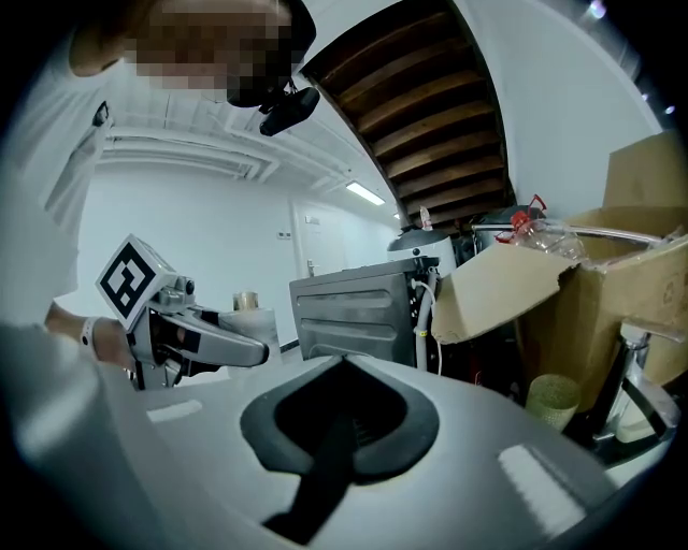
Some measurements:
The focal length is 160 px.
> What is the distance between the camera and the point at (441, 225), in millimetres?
1985 millimetres
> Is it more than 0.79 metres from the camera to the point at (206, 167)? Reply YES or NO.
YES
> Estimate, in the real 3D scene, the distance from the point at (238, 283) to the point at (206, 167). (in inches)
52.5 inches
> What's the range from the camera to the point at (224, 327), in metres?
0.152 metres
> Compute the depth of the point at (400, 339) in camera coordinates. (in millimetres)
387 millimetres
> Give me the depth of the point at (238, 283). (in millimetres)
1606 millimetres
